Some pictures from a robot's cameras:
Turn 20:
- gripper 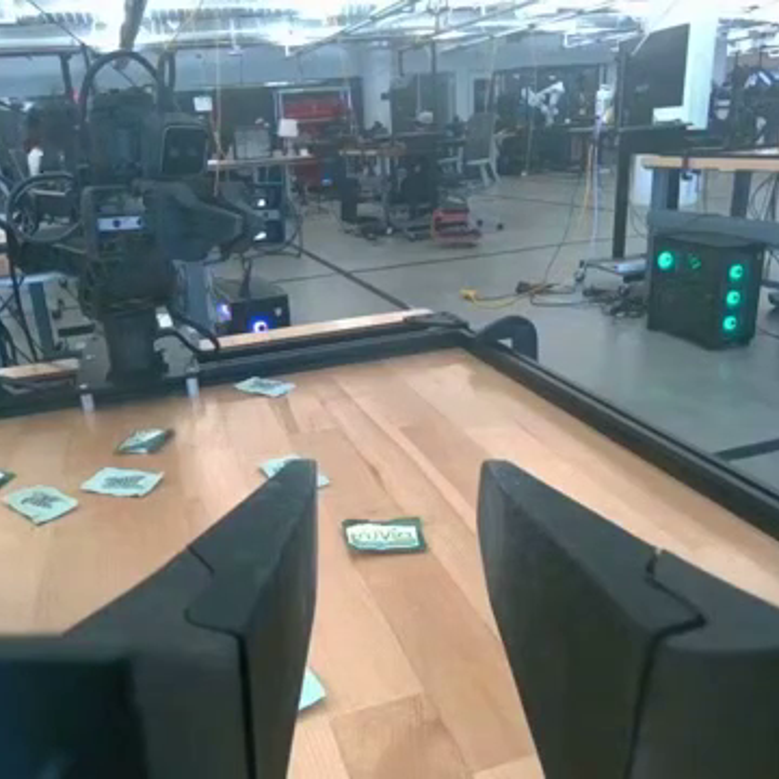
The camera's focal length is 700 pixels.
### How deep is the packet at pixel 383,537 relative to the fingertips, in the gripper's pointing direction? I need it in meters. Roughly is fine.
0.28

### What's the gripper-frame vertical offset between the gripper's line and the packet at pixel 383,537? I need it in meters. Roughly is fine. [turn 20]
down by 0.18

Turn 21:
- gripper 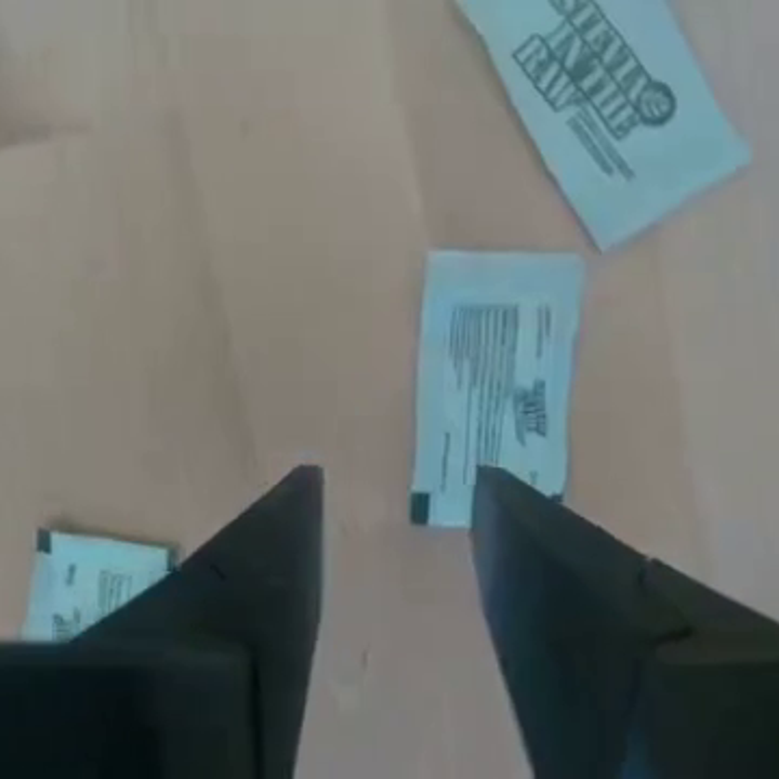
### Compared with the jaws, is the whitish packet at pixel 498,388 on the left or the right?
right

